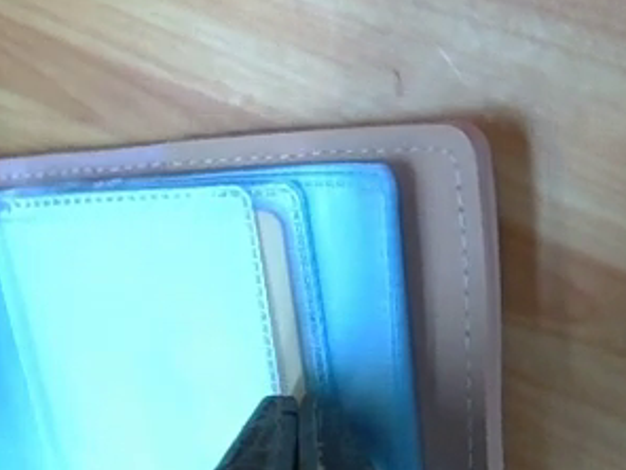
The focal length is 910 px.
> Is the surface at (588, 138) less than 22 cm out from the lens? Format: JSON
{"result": true}
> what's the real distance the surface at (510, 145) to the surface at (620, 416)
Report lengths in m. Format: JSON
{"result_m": 0.042}
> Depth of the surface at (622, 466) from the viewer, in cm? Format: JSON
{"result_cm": 13.2}
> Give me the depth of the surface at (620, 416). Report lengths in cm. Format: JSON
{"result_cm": 13.0}
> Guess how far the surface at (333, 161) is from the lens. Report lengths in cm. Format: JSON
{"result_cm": 13.8}
